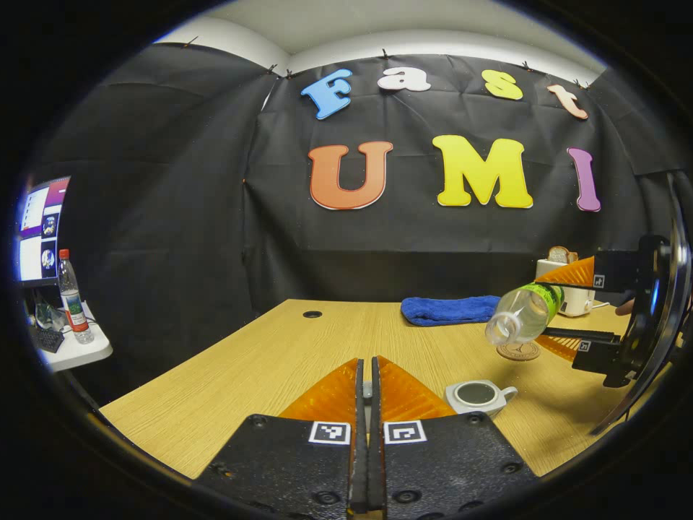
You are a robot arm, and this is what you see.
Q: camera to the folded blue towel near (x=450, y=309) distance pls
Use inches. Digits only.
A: 21.1
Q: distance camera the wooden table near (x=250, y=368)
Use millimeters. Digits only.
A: 318
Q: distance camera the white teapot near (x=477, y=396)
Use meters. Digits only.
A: 0.159
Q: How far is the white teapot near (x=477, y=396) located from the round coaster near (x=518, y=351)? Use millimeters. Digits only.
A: 227
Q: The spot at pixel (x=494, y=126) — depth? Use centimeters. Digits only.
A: 56.2
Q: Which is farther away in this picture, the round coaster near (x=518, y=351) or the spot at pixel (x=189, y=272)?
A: spot at pixel (x=189, y=272)
